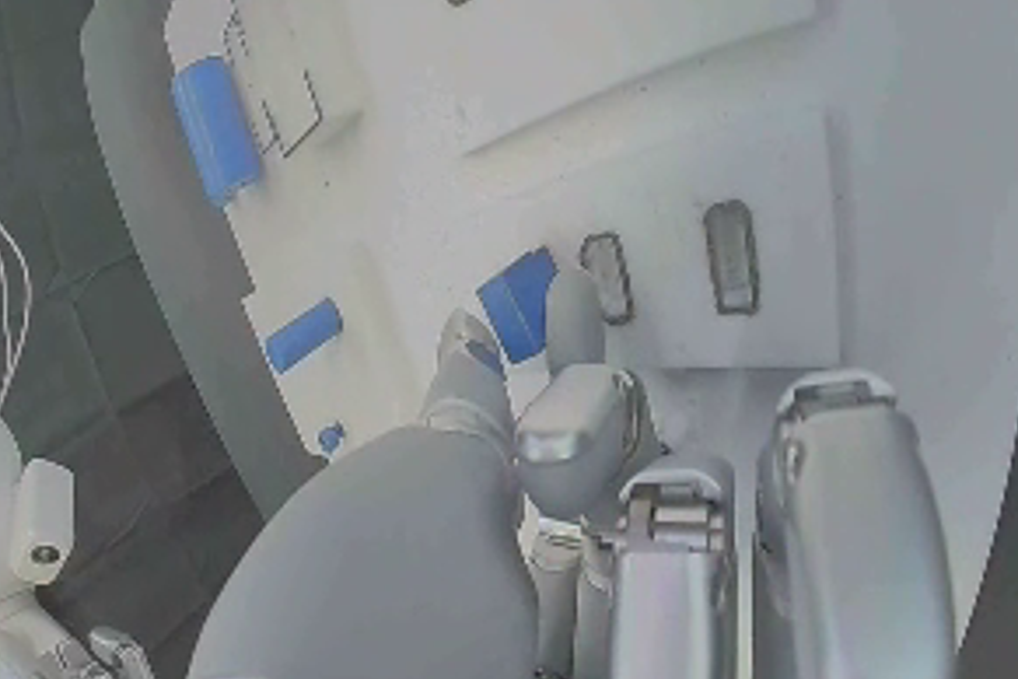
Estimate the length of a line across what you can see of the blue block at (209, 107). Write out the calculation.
Real span ≈ 6.1 cm
Endpoints: (194, 63), (237, 189)
Apparent span = √((237 - 194)² + (189 - 63)²) = 133 px
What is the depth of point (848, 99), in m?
0.079
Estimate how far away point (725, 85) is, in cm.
9.5
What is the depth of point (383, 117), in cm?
16.3
